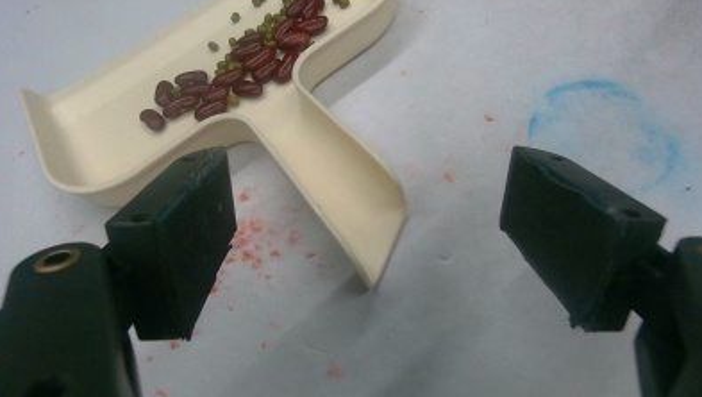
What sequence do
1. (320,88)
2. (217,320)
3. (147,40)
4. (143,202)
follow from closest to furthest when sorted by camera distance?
(143,202)
(217,320)
(320,88)
(147,40)

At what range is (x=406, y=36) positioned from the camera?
0.17 metres

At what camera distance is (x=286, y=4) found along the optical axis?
0.628 feet

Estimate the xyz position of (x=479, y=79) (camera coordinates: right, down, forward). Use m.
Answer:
(0.051, -0.047, 0.153)

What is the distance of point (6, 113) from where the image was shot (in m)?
0.20

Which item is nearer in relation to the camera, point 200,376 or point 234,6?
point 200,376

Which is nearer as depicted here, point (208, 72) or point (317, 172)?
point (317, 172)

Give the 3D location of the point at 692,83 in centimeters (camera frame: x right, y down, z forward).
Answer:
(11.9, -4.0, 13.4)

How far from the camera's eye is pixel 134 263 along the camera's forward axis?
0.233ft

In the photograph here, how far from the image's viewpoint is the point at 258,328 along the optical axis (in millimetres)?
127

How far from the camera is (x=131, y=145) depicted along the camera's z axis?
0.571 feet

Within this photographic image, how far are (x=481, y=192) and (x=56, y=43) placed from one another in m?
0.26

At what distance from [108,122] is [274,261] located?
0.12 m

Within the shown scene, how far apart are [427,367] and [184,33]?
19.7 cm

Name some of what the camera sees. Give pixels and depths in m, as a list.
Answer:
- beans [247, 63]: 0.177 m
- pan [327, 161]: 0.149 m

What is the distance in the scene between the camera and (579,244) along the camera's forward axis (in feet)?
0.25

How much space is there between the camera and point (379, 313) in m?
0.12
